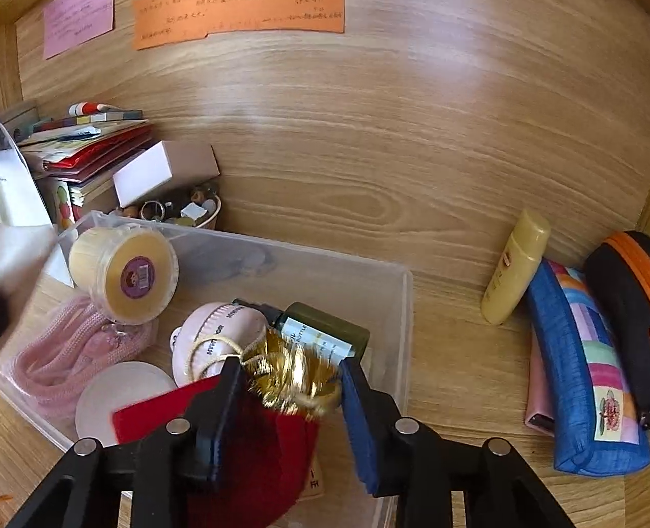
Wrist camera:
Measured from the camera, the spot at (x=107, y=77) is 240 mm away.
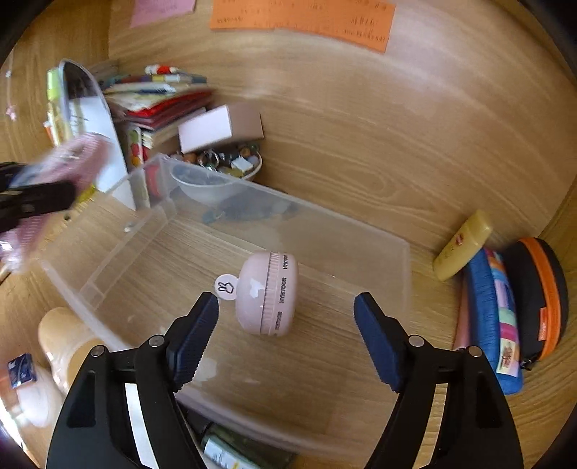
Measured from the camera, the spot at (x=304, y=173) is 273 mm away.
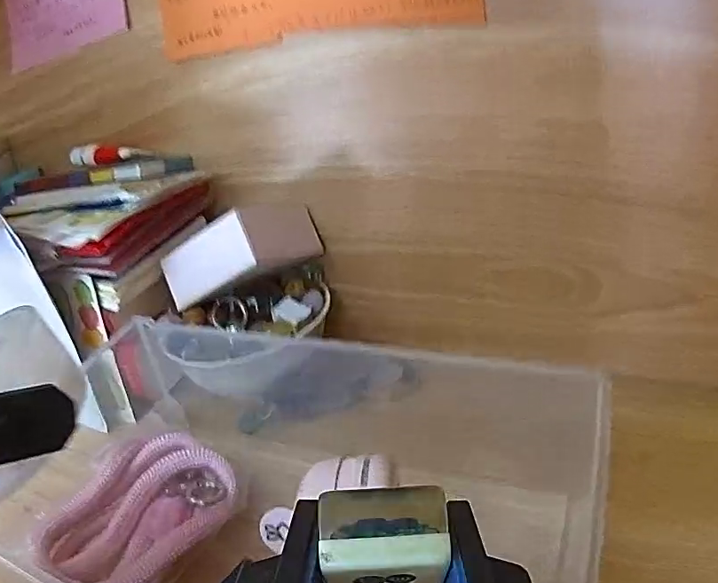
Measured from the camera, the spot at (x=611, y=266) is 290 mm away.
